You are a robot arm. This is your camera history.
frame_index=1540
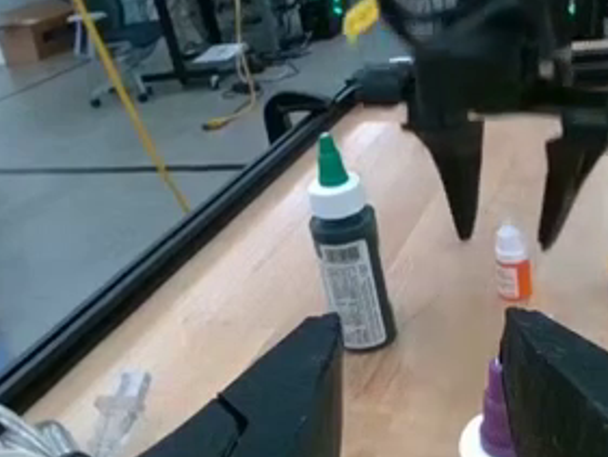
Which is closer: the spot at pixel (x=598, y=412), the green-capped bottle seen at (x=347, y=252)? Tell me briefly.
The spot at pixel (x=598, y=412), by the look of it.

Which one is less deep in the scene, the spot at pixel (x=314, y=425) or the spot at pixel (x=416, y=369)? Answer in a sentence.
The spot at pixel (x=314, y=425) is in front.

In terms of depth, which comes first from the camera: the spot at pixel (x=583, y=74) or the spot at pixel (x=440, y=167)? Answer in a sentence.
It's the spot at pixel (x=440, y=167).

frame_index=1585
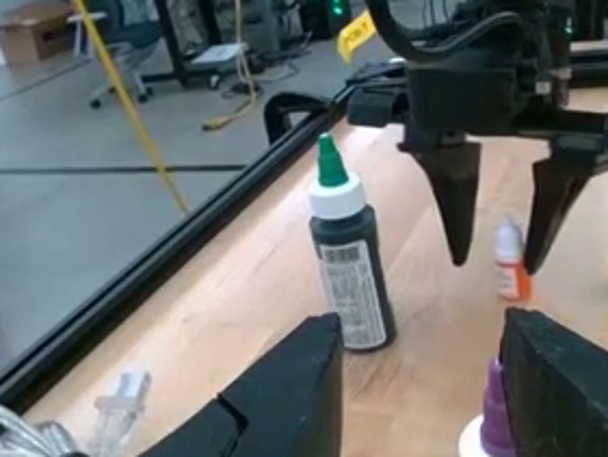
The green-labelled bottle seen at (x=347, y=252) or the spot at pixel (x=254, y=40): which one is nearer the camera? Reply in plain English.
The green-labelled bottle seen at (x=347, y=252), by the look of it.

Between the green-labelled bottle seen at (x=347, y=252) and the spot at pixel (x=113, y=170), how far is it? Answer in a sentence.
It's about 318.6cm.

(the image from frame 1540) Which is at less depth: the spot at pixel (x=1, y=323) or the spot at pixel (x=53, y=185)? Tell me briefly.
The spot at pixel (x=1, y=323).

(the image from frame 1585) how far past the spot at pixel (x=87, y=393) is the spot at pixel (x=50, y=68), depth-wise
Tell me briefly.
Around 513.1cm deeper.

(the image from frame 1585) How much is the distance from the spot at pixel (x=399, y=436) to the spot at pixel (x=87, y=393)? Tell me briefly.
18.6cm

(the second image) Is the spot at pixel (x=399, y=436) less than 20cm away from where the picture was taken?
Nope.

